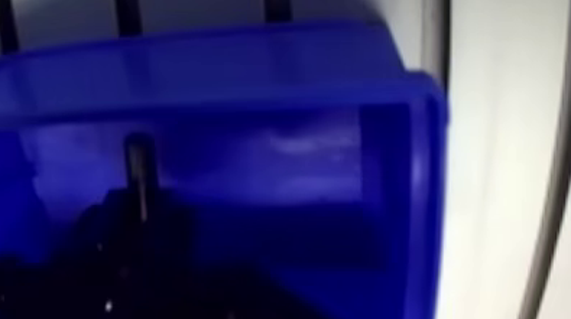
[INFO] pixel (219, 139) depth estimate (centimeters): 18.8
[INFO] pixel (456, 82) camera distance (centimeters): 17.4
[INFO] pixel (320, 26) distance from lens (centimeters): 16.2
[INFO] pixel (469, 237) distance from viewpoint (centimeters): 19.8
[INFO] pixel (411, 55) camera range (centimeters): 17.3
